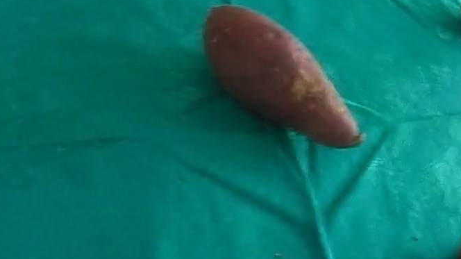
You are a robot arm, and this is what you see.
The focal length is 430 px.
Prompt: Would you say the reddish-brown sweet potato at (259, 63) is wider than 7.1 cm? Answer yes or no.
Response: No

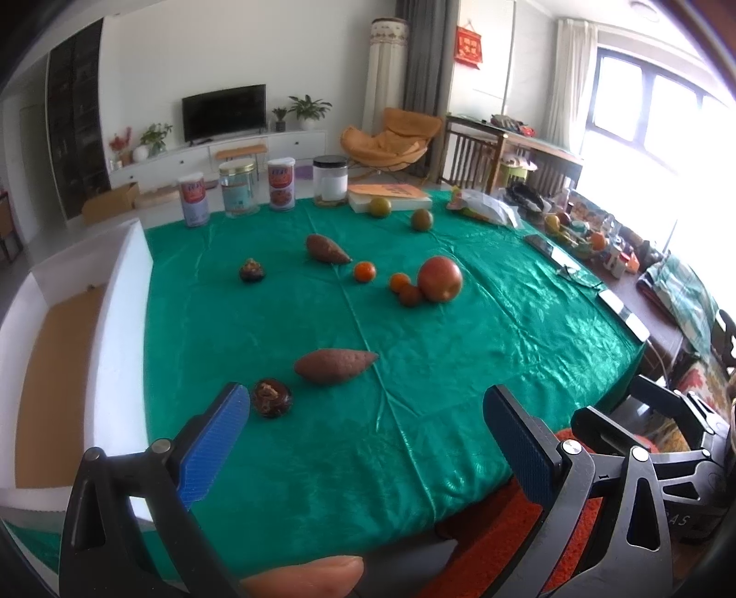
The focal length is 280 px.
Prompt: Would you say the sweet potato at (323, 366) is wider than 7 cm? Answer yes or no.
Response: No

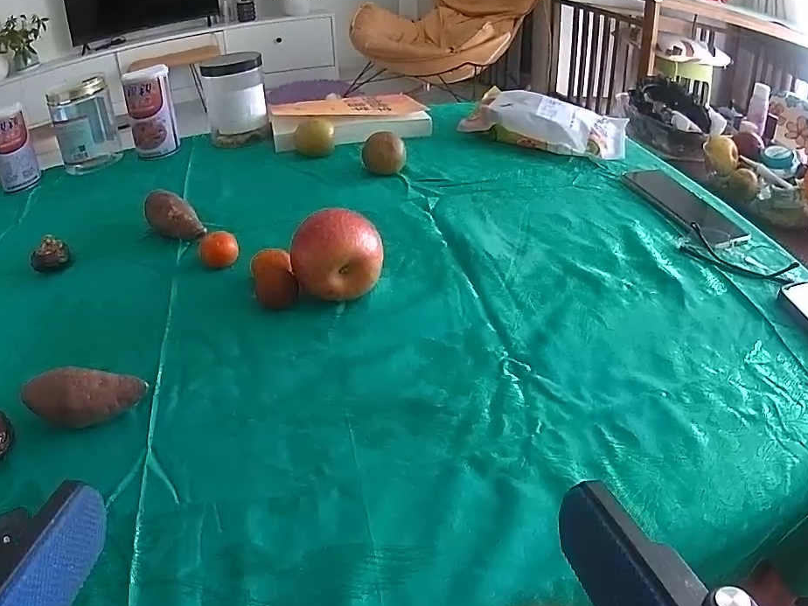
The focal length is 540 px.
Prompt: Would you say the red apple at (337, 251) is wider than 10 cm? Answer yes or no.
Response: No

